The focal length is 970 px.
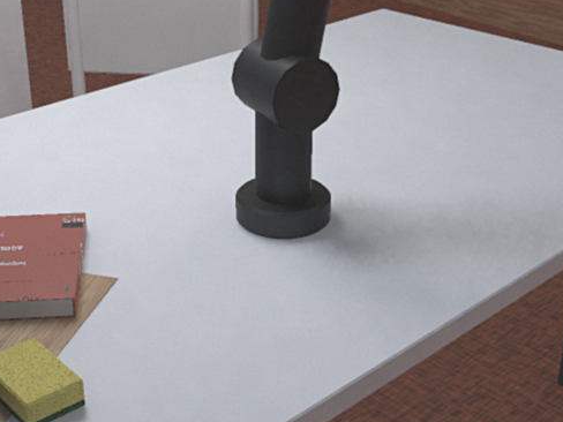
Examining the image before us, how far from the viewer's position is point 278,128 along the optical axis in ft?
3.563

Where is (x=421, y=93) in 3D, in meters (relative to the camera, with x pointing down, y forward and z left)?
(-0.187, 1.568, -0.223)

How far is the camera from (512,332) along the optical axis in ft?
7.678

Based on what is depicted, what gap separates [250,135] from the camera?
1.407m

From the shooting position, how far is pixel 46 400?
0.813m

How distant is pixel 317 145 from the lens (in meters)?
1.374

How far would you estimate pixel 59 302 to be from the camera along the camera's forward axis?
963 mm

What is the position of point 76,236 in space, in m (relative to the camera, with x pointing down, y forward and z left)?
(0.029, 1.074, 0.228)

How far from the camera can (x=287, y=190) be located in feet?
3.677

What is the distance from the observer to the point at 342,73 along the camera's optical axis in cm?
165.9

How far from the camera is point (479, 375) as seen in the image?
7.177 ft
